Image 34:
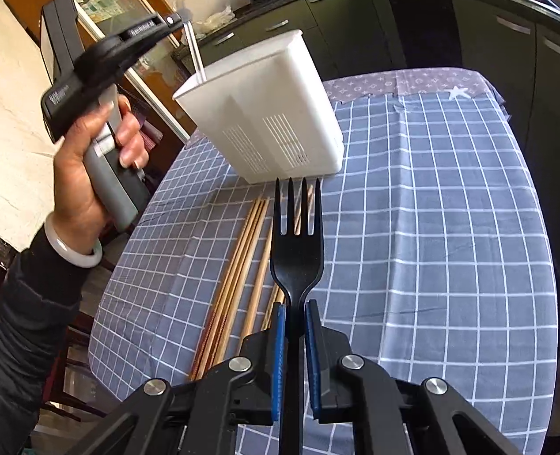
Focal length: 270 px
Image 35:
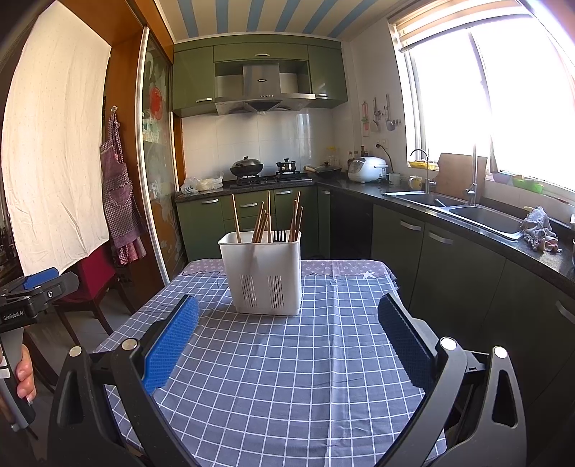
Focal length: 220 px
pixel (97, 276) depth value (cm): 100.8
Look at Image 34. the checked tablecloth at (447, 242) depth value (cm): 20.0
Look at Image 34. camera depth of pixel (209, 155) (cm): 46.7
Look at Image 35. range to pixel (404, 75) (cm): 121.0
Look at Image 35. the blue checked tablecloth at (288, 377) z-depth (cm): 27.4
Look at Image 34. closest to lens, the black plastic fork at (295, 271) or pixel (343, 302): black plastic fork at (295, 271)
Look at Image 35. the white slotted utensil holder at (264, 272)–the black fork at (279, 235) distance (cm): 7.7
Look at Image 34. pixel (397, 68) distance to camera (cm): 152.3
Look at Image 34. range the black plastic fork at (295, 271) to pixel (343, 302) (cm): 11.0
